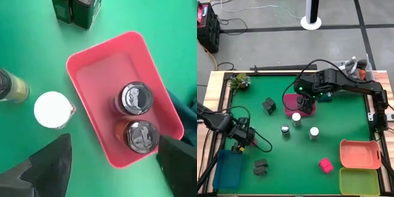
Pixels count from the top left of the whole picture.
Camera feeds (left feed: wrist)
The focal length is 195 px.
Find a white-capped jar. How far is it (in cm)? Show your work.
Pixel: (51, 110)
Endpoints: (37, 99), (68, 120)
Span in the image = sqrt((68 - 37)**2 + (120 - 99)**2) = 37 px
True span ~ 4.7 cm
Depth = focal length * true span / span in the image = 195 * 4.7 / 37 = 24.8 cm
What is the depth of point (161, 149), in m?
0.106
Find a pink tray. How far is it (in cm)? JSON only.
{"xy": [102, 71], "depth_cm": 36.0}
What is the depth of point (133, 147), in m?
0.251
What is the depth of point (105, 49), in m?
0.322
